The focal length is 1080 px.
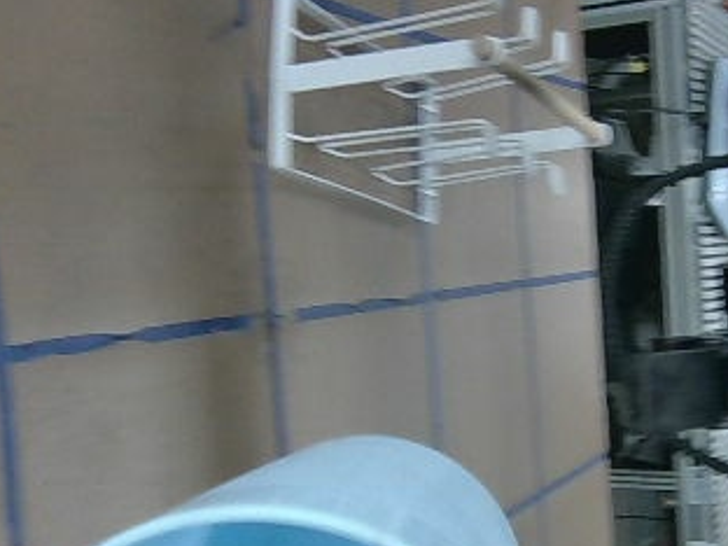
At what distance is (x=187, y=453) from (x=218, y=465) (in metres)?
0.031

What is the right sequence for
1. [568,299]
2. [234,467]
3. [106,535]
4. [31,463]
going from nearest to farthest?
[31,463]
[106,535]
[234,467]
[568,299]

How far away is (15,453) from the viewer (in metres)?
0.586

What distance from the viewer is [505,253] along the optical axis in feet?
3.726

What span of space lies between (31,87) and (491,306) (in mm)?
597

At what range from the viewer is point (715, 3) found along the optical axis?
78.98 inches

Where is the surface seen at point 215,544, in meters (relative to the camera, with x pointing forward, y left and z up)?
(0.194, 0.026, -0.049)

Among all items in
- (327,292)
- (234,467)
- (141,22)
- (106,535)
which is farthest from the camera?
(327,292)

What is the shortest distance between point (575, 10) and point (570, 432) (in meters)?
0.528

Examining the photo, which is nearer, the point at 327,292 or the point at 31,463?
the point at 31,463

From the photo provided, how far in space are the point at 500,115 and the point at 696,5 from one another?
3.135 ft

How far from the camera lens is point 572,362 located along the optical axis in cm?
129.4

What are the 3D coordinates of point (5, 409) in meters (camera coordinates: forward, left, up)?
(0.584, 0.186, -0.072)

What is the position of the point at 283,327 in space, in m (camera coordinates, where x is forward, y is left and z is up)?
(0.793, 0.058, -0.040)

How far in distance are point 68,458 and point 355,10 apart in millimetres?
455

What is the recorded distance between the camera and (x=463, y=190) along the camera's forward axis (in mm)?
1054

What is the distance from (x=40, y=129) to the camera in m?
0.612

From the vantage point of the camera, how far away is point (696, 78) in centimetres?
189.5

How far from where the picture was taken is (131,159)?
670 mm

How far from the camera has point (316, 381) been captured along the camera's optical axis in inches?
32.45

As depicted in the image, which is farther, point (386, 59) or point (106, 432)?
point (386, 59)

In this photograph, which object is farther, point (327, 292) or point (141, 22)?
point (327, 292)

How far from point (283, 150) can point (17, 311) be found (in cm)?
26.2
